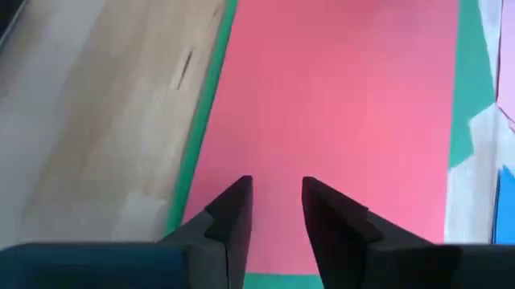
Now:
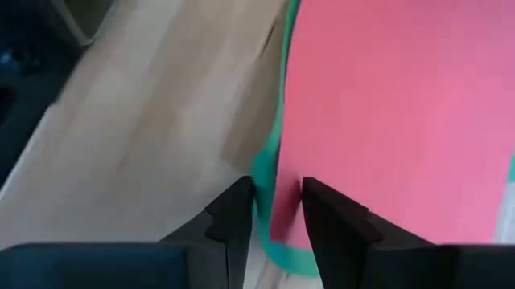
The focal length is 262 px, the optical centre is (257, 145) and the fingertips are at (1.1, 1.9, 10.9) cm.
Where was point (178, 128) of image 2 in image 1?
[95, 165]
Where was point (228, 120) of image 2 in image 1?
[151, 150]
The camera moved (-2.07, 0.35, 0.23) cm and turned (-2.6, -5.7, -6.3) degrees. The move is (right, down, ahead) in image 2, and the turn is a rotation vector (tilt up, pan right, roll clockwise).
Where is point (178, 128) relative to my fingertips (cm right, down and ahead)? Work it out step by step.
Match in image 1: (95, 165)
Lens distortion: small
With the camera's turn undone = (95, 165) rotated by (2.6, 5.7, 6.3) degrees = (129, 137)
Shift in x = 129 - 178 = -49 px
Pixels from centre = 129 - 257 = -128 px
Depth = (focal length * move right - pixels from centre * move ahead) / shift = (262 * (-2.07) - (-128) * 0.23) / (-49) = (-542.34 - (-29.44)) / (-49) = -512.9 / (-49) = 10.5 cm
Right of the camera = (x - centre x) * depth / focal length = (178 - 257) * 10.5 / 262 = -3.2 cm
Down from the camera = (y - centre y) * depth / focal length = (128 - 145) * 10.5 / 262 = -0.7 cm
From the fingertips = (right, down, depth) - fingertips = (-3.2, -0.7, 10.5) - (1.1, 1.9, 10.9) = (-4.3, -2.6, -0.4) cm
Would the fingertips close on that exact spot? no
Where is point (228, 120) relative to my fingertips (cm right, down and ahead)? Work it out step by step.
Match in image 1: (151, 150)
Lens distortion: small
With the camera's turn undone = (151, 150) rotated by (2.6, 5.7, 6.3) degrees = (181, 128)
Shift in x = 181 - 228 = -47 px
Pixels from centre = 181 - 257 = -76 px
Depth = (focal length * move right - pixels from centre * move ahead) / shift = (262 * (-2.07) - (-76) * 0.23) / (-47) = (-542.34 - (-17.48)) / (-47) = -524.86 / (-47) = 11.2 cm
Right of the camera = (x - centre x) * depth / focal length = (228 - 257) * 11.2 / 262 = -1.2 cm
Down from the camera = (y - centre y) * depth / focal length = (120 - 145) * 11.2 / 262 = -1.1 cm
From the fingertips = (right, down, depth) - fingertips = (-1.2, -1.1, 11.2) - (1.1, 1.9, 10.9) = (-2.3, -3.0, 0.3) cm
Would the fingertips close on that exact spot? no
